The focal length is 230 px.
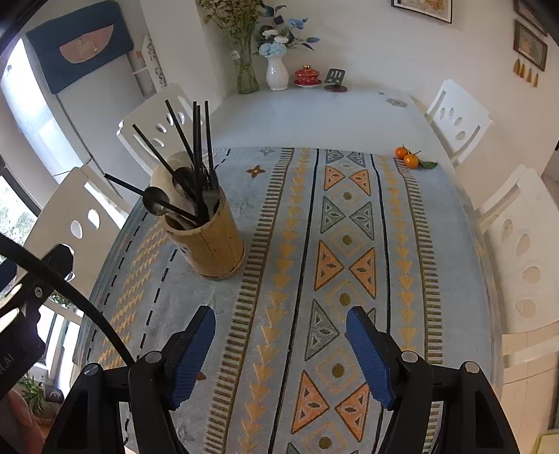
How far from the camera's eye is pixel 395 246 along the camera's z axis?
0.33 m

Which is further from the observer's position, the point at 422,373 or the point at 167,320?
the point at 167,320

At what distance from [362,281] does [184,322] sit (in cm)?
26.5

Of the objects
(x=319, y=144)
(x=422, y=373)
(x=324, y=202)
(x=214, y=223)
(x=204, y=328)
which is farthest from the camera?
(x=319, y=144)

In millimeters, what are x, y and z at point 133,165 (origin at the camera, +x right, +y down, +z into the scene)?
(-766, -347, 1024)

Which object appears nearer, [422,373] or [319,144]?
[422,373]

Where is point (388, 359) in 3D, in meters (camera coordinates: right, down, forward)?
(0.040, 0.046, 0.067)

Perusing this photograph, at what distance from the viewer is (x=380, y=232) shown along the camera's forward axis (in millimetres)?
355

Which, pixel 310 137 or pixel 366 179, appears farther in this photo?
pixel 310 137

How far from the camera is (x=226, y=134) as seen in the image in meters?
0.63

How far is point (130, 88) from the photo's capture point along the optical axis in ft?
2.83

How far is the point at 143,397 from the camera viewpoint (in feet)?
0.16

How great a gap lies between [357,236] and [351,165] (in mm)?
195

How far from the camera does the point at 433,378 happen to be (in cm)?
5.4

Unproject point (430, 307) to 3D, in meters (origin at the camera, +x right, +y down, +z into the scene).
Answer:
(0.216, 0.109, 0.264)

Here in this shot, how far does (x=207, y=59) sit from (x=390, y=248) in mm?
882

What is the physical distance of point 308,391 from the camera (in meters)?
0.23

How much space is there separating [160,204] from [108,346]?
0.897 feet

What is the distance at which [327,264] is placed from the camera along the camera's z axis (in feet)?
1.09

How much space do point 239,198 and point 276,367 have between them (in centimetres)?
30.3

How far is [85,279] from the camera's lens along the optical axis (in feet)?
1.35

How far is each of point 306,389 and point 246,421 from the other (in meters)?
0.09

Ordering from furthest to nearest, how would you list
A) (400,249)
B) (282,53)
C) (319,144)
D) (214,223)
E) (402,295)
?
(282,53), (319,144), (400,249), (402,295), (214,223)
